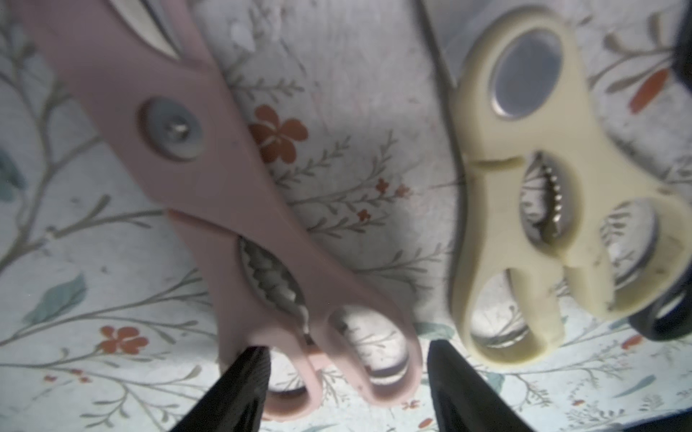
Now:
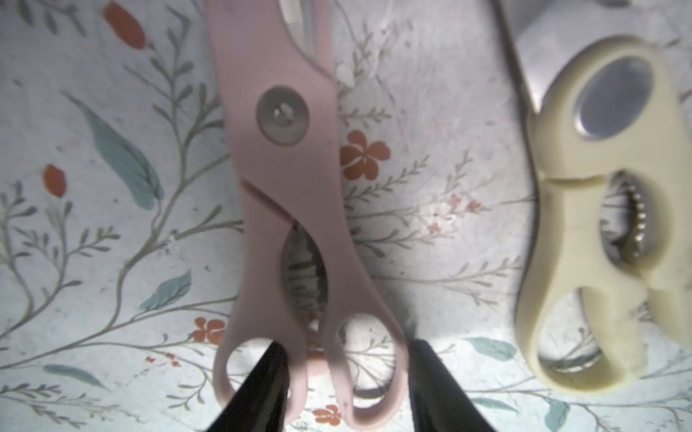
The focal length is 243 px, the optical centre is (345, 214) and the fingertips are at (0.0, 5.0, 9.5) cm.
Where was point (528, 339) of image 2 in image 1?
[462, 321]
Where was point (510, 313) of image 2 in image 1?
[446, 296]
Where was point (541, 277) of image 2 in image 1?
[470, 261]
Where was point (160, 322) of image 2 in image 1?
[55, 336]
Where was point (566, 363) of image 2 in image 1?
[500, 339]
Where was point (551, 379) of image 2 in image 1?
[485, 356]
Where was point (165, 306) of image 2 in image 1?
[57, 316]
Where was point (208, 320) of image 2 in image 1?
[117, 328]
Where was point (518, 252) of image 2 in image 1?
[449, 237]
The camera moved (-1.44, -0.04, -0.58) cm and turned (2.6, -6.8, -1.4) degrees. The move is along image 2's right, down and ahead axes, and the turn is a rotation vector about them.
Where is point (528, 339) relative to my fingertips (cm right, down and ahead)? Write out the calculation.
Same point in image 1: (462, 321)
Lens distortion: small
Corrected for the turn = (462, 321) rotated by (-2.6, 6.8, 1.4) degrees = (500, 346)
Parallax in x = 500 - 528 = -28 px
Pixels from centre = 500 - 345 = 155 px
Depth = (focal length × move right - pixels from centre × move ahead) / parallax = (243 × (-1.44) - 155 × (-0.58)) / (-28) = (-349.92 - (-89.9)) / (-28) = -260.02 / (-28) = 9.3 cm
Right of the camera ≈ 7.0 cm
Down from the camera ≈ 4.5 cm
Offset = (right, down, depth) - fingertips = (7.0, 4.5, 9.3) - (0.0, 5.0, 9.5) = (7.0, -0.5, -0.2) cm
Is that point where the fingertips would close? no
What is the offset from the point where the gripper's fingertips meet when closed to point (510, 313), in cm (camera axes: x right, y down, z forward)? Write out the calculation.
Same point in image 1: (446, 296)
Lens distortion: small
Corrected for the turn = (446, 296) rotated by (-2.6, 6.8, 1.4) degrees = (482, 317)
Parallax in x = 482 - 510 = -28 px
Pixels from centre = 482 - 345 = 137 px
Depth = (focal length × move right - pixels from centre × move ahead) / parallax = (243 × (-1.44) - 137 × (-0.58)) / (-28) = (-349.92 - (-79.46)) / (-28) = -270.46 / (-28) = 9.7 cm
Right of the camera ≈ 6.6 cm
Down from the camera ≈ 3.7 cm
Offset = (right, down, depth) - fingertips = (6.6, 3.7, 9.7) - (0.0, 5.0, 9.5) = (6.6, -1.3, 0.2) cm
Is that point where the fingertips would close? no
